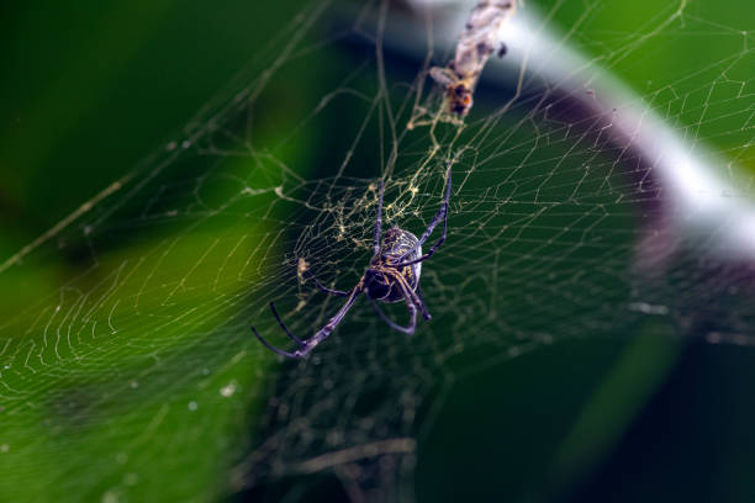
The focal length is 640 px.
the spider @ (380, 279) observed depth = 0.16 meters.
